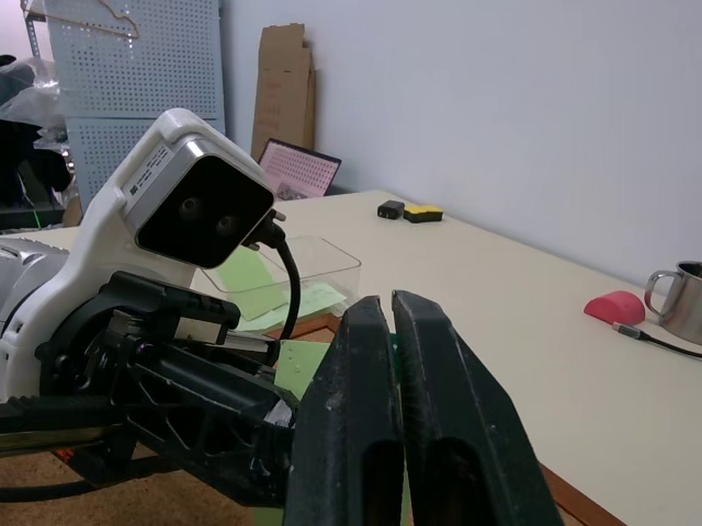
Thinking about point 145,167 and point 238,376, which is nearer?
point 238,376

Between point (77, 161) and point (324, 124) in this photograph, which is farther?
point (77, 161)

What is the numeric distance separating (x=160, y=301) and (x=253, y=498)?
6.0 centimetres

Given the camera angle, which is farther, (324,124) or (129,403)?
(324,124)

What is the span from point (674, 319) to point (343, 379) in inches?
20.92

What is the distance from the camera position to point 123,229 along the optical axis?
13.7 centimetres

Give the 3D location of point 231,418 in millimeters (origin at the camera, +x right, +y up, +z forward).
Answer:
(-26, -35, 97)

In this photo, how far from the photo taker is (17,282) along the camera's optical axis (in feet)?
0.46

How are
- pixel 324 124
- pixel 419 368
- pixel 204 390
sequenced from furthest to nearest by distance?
pixel 324 124
pixel 204 390
pixel 419 368

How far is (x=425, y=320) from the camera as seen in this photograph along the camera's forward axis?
0.08 m

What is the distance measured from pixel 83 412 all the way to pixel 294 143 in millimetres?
1091

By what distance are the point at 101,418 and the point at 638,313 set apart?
53.1 centimetres

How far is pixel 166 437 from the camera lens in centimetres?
10.8

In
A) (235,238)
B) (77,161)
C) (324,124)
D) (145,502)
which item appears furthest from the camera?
(77,161)

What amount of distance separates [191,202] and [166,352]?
0.05 metres

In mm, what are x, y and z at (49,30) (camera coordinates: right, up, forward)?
(-772, 611, 1109)

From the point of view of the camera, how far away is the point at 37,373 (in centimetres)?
13.1

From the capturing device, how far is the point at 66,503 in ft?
0.71

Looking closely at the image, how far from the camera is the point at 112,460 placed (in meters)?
0.12

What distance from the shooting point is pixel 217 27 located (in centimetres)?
133.1

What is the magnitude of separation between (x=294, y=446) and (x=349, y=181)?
100.7 cm

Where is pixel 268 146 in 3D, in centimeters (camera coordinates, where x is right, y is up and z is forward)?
(-21.3, 32.1, 117.3)

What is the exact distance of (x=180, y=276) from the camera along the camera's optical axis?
157 millimetres
